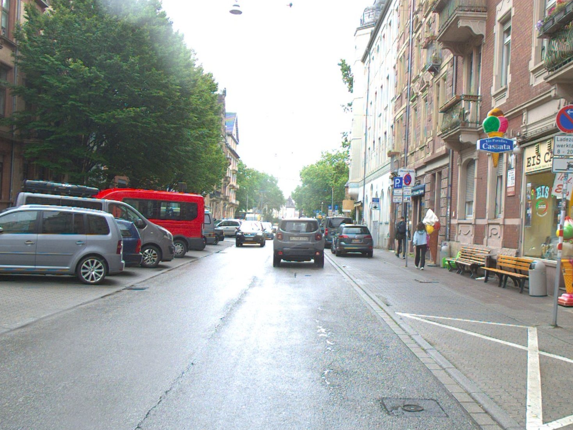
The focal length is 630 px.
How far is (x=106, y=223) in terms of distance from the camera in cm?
1576

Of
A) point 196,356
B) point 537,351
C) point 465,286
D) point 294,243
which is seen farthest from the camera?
point 294,243

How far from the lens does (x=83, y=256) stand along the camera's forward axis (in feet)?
46.8

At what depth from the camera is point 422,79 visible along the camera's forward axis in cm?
2965

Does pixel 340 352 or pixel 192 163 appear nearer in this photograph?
pixel 340 352

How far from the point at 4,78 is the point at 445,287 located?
2541cm

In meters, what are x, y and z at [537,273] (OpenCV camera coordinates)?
(5.56, 1.23, 13.77)

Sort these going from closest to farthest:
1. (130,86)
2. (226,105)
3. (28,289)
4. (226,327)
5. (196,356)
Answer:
(196,356) < (226,327) < (28,289) < (130,86) < (226,105)

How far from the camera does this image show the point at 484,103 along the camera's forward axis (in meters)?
19.8

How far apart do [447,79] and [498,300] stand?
1375cm

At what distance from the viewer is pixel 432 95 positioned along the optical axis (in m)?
27.2

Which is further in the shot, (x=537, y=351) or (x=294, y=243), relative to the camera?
(x=294, y=243)

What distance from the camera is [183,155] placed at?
3454 cm

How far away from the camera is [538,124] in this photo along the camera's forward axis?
601 inches

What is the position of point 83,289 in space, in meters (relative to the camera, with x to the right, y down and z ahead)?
(-4.32, 1.51, 13.56)

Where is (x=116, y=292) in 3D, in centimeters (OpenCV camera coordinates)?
(-361, 158, 1354)

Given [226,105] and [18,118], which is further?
[226,105]

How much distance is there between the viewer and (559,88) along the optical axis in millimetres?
12918

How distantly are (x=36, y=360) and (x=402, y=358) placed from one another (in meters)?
4.07

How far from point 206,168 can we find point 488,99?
36.2 metres

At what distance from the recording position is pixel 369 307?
36.7 ft

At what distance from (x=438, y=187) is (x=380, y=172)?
59.5ft

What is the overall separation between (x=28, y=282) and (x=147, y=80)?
51.7 feet
